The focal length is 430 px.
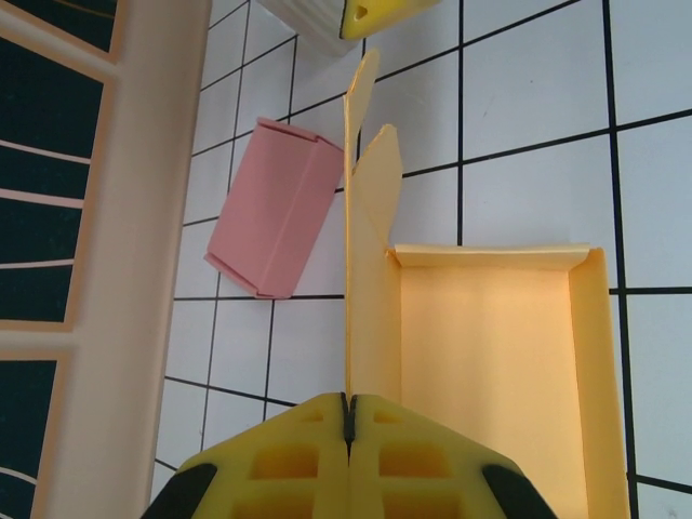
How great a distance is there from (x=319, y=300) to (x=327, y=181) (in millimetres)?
109

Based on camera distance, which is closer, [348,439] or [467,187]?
[348,439]

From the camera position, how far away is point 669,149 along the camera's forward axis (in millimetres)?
239

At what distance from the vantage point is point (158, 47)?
60.7 centimetres

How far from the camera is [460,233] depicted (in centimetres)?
31.5

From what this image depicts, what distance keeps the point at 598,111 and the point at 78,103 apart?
56.3 centimetres

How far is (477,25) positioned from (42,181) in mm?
490

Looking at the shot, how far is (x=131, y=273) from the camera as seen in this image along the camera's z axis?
1.834ft

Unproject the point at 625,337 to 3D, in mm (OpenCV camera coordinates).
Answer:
(158, 43, 238)

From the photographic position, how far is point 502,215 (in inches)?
11.67

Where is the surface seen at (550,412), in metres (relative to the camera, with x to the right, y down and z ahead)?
(0.113, 0.082, 0.231)

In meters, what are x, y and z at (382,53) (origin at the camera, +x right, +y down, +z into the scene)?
(0.035, -0.193, 0.395)

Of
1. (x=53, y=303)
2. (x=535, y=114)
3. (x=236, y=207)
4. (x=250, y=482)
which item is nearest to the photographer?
(x=250, y=482)

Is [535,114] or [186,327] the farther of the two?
[186,327]

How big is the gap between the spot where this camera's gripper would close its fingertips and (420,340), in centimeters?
17.2

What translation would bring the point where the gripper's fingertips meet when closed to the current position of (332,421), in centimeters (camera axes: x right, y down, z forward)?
(-0.4, -0.5, -1.5)

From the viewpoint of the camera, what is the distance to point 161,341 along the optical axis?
0.572 meters

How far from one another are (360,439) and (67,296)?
543 mm

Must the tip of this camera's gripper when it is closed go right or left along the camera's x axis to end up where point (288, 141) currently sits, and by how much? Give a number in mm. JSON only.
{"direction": "left", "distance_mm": 53}

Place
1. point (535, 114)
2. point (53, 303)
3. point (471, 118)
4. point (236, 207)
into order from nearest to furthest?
point (535, 114) → point (471, 118) → point (236, 207) → point (53, 303)

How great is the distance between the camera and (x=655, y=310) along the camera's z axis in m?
0.231

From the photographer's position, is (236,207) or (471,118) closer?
(471,118)

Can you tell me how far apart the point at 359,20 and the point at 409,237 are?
0.673ft

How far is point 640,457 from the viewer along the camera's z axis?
0.225 metres

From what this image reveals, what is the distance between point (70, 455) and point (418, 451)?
57.1 centimetres

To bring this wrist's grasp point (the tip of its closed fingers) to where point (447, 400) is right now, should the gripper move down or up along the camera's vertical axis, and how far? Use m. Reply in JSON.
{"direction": "down", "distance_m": 0.046}

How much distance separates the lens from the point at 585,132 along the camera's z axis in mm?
269
